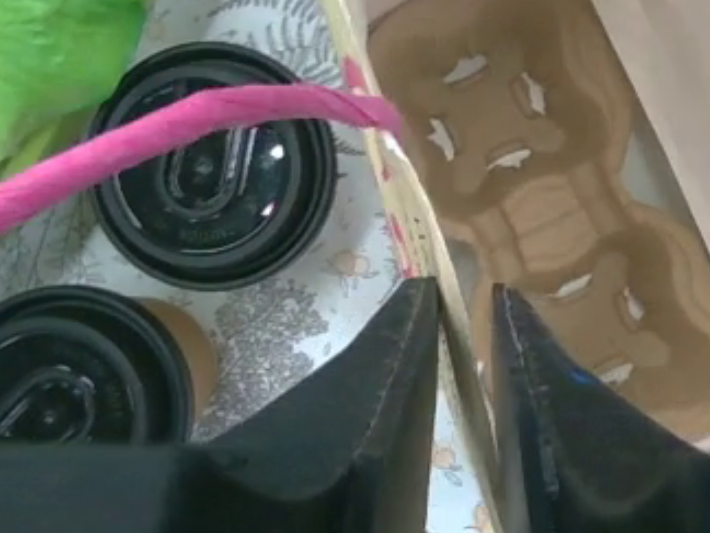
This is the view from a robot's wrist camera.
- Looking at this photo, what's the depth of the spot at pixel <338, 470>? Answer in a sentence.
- The camera sees the spot at pixel <338, 470> at a depth of 73 millimeters.
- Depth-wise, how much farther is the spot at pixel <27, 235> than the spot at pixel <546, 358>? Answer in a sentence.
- Behind the spot at pixel <546, 358>, at a greater camera distance, sits the spot at pixel <27, 235>, by 317 millimeters.
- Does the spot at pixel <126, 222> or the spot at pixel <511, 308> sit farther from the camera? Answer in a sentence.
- Comparing the spot at pixel <126, 222> with the spot at pixel <511, 308>, the object at greater depth is the spot at pixel <126, 222>.
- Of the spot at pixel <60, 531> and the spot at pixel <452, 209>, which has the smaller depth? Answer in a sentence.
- Of the spot at pixel <60, 531> and the spot at pixel <452, 209>, the one in front from the camera's view is the spot at pixel <60, 531>.
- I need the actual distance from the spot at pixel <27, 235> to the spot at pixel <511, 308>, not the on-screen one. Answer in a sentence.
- distance from the spot at pixel <27, 235> to the spot at pixel <511, 308> is roughly 341 millimeters
